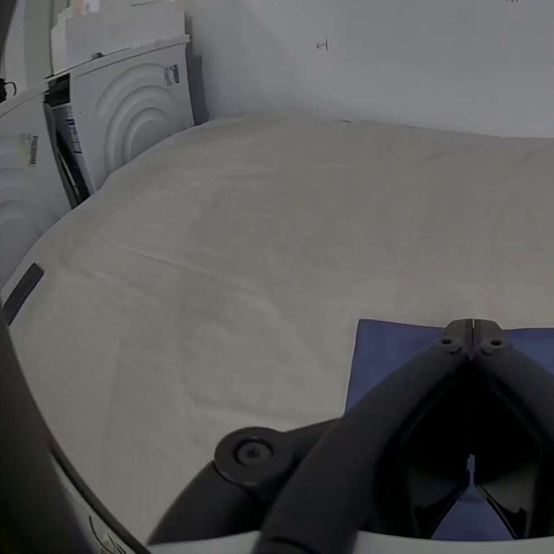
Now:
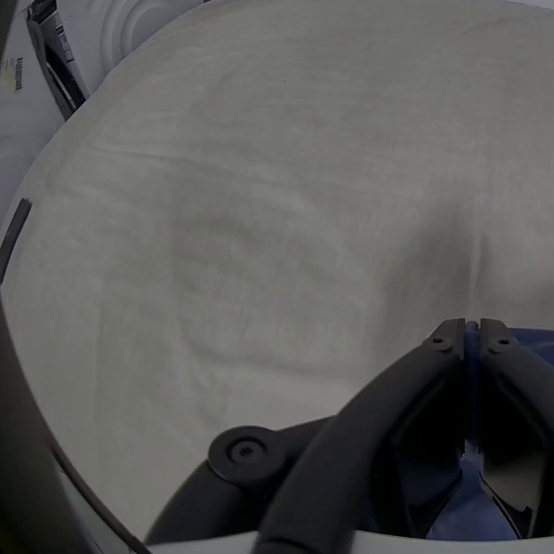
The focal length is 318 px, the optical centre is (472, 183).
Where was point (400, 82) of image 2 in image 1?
[346, 219]
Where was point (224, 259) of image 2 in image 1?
[216, 340]
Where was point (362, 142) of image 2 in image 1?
[314, 266]
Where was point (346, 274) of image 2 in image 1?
[299, 354]
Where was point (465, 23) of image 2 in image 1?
[405, 161]
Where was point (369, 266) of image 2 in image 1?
[314, 350]
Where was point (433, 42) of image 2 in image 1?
[375, 182]
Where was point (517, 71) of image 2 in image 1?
[439, 203]
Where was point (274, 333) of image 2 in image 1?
[249, 389]
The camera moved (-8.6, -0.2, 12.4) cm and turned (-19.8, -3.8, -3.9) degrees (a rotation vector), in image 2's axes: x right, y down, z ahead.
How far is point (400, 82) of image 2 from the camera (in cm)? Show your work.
Same point in image 1: (346, 219)
Lens distortion: too large to triangulate
Depth ~ 40.2 cm
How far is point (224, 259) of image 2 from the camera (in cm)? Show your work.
Same point in image 1: (216, 340)
Lens distortion: too large to triangulate
Depth ~ 21.4 cm
